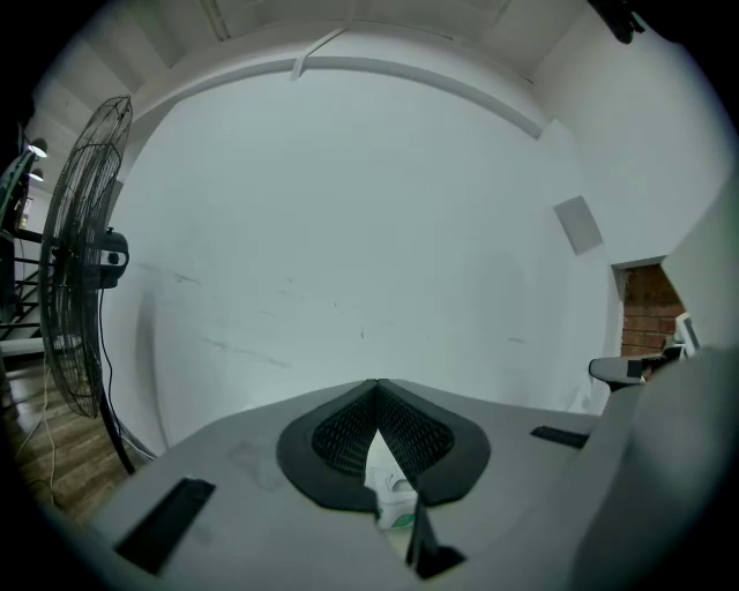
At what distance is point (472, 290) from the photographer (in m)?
0.42

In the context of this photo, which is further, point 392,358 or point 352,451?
point 392,358

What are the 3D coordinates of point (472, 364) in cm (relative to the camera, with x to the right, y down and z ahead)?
(27.1, 18.4, 41.6)

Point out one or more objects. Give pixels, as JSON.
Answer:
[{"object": "pack", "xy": [392, 503]}]

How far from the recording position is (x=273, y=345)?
37.7cm

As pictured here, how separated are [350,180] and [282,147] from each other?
0.26m

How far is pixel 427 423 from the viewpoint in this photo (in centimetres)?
6.5

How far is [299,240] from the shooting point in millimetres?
392

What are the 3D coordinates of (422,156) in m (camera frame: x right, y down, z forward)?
(0.148, -0.419, 0.429)

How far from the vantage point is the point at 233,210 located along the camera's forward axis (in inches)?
14.87

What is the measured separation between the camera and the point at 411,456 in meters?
0.07

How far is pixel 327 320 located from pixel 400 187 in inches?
15.33

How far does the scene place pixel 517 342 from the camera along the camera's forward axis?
1.415ft

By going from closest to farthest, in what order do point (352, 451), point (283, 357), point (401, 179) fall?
point (352, 451), point (283, 357), point (401, 179)

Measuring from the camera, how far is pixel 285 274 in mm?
387

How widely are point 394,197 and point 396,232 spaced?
99 mm

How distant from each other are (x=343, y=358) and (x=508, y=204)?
0.69 m

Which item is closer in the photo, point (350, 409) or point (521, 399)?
point (350, 409)
